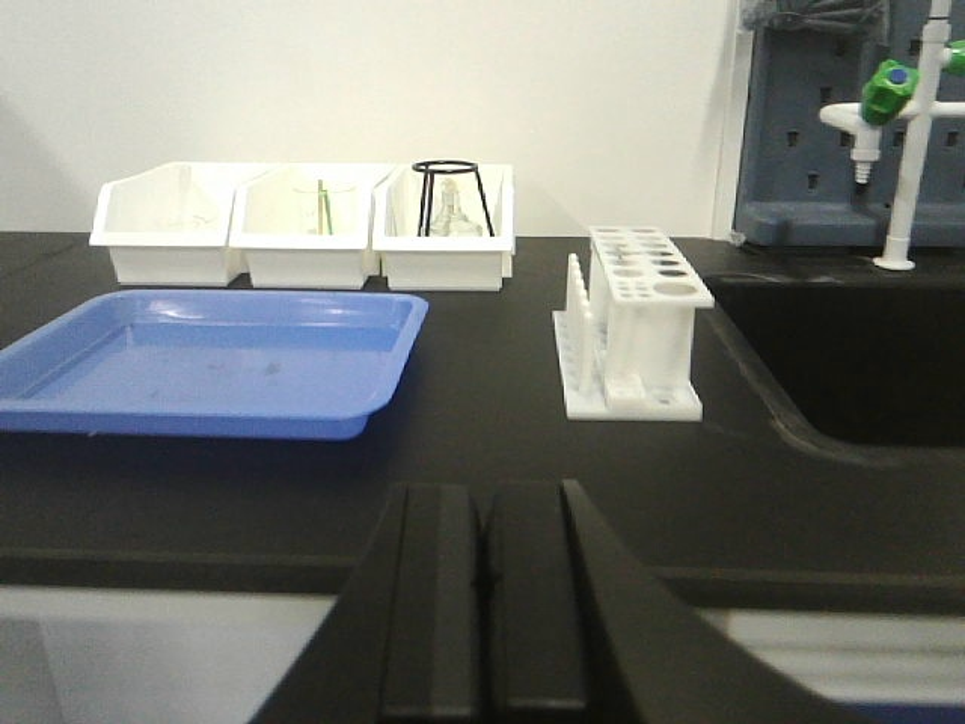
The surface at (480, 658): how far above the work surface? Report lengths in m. 0.201
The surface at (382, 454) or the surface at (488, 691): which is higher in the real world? surface at (488, 691)
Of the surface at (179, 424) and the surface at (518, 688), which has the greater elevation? surface at (518, 688)
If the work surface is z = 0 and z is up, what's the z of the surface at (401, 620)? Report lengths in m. 0.201
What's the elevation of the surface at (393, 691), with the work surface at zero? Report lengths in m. 0.204
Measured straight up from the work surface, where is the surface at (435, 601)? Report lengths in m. 0.200
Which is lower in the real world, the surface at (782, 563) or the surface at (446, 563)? surface at (782, 563)
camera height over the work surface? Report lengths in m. 0.261
